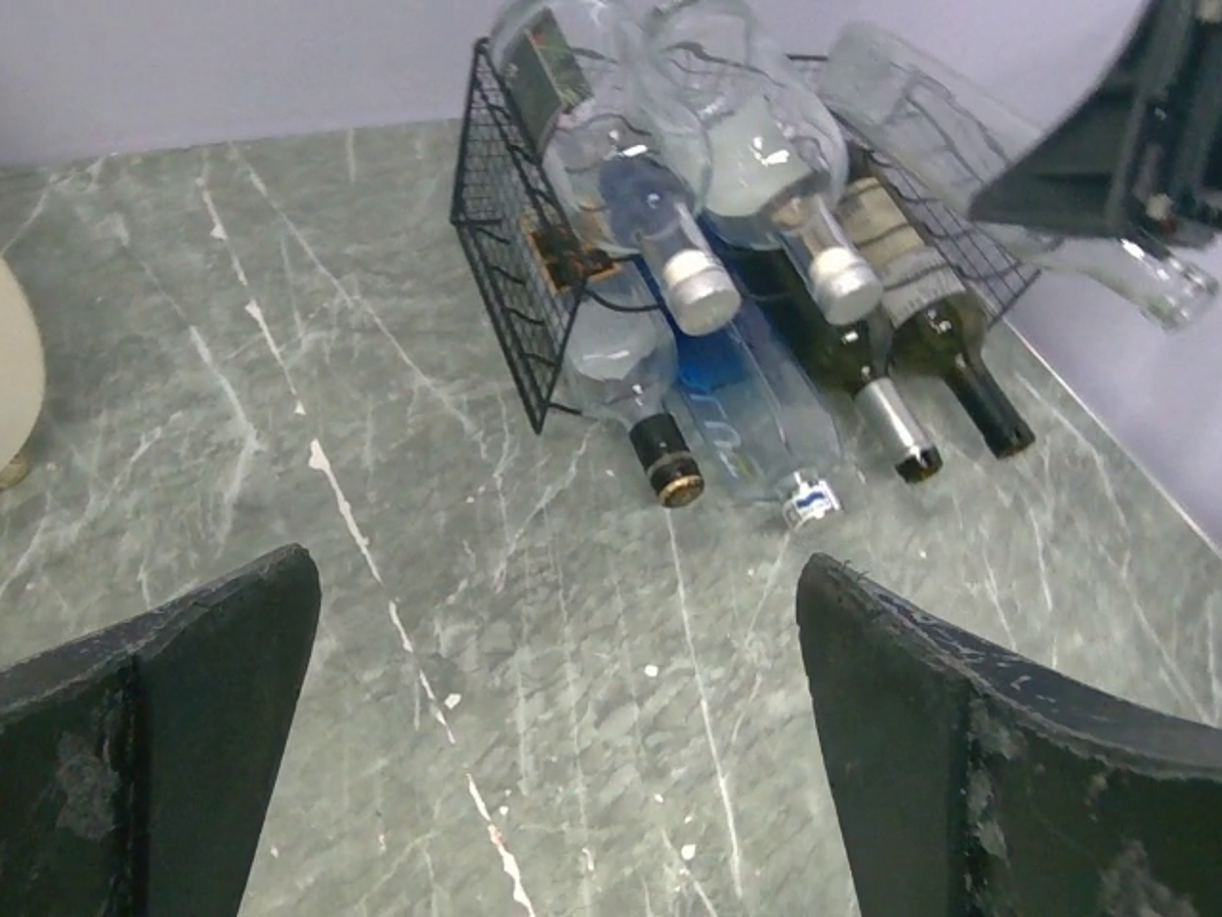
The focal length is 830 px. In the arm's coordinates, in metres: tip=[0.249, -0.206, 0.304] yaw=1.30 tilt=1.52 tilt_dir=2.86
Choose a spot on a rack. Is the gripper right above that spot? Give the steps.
Rack: pixel (505, 230)
Where the gripper would land: (411, 863)
Offset right in the picture ≈ 0.005 m
Offset up in the picture ≈ 0.369 m
Picture right, in the arm's axes = (cos(yaw), sin(yaw)) = (cos(1.30), sin(1.30)) = (0.267, 0.964)
Picture up, in the arm's axes = (-sin(yaw), cos(yaw)) = (-0.964, 0.267)
Move = offset right × picture right + offset up × picture up = 0.005 × (0.267, 0.964) + 0.369 × (-0.964, 0.267) = (-0.354, 0.103) m
Goal = tip + move = (0.249, -0.206) + (-0.354, 0.103) = (-0.105, -0.103) m
Length of the move = √((-0.354)² + 0.103²) = 0.369 m
Lined up (within 0.02 m)? 0.369 ≥ 0.02, so no
